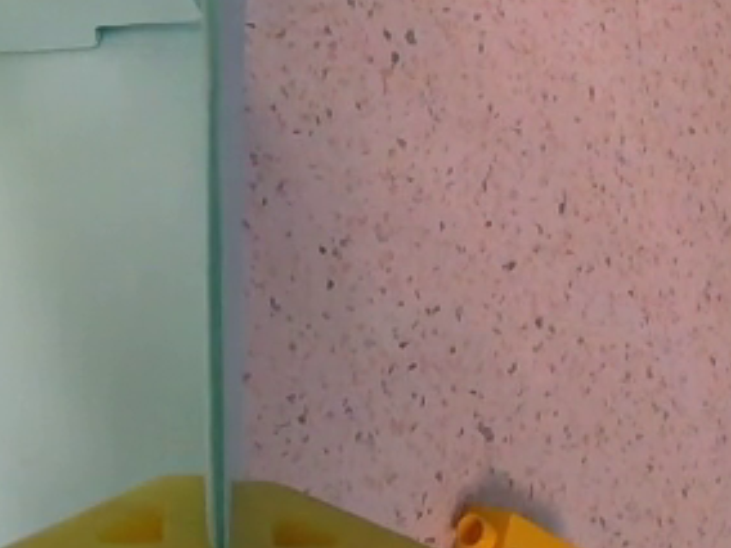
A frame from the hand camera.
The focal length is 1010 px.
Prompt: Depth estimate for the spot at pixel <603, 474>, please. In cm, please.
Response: ~32.7cm

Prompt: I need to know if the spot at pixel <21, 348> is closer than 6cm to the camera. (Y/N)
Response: N

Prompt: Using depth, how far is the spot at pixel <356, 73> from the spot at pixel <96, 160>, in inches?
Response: ~5.3in

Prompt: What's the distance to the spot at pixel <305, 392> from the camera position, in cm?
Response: ~24.2cm

